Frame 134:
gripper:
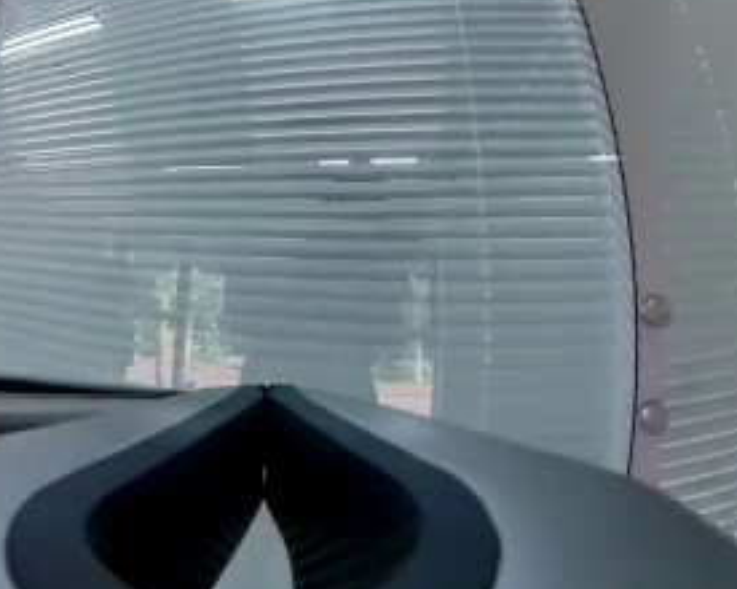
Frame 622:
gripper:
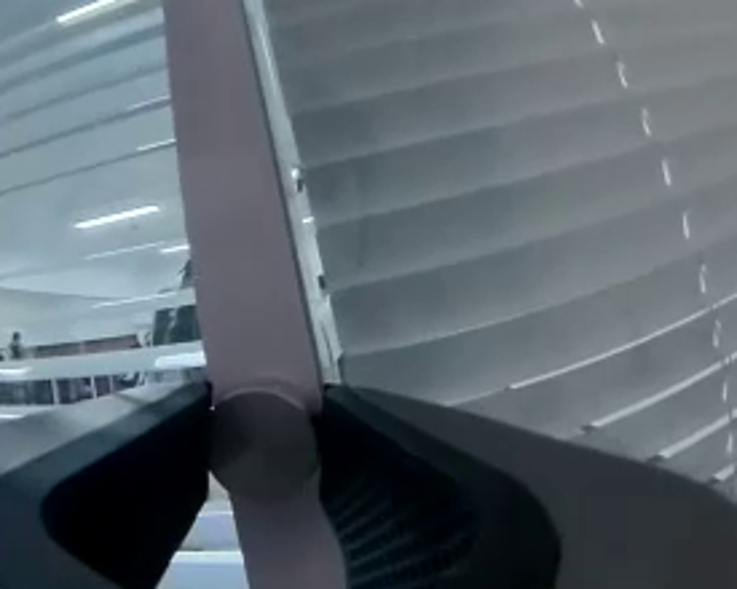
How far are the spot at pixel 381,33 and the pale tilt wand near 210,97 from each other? 8.9 cm
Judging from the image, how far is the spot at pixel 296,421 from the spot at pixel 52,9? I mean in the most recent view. 25.7 cm
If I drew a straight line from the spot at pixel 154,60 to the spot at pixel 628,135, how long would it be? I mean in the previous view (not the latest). 63.8 cm
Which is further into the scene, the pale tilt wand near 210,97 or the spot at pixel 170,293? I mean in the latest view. the spot at pixel 170,293
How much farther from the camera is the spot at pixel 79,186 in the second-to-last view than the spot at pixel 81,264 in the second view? 30.3 cm
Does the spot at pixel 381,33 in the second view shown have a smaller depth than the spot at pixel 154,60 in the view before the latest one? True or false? true
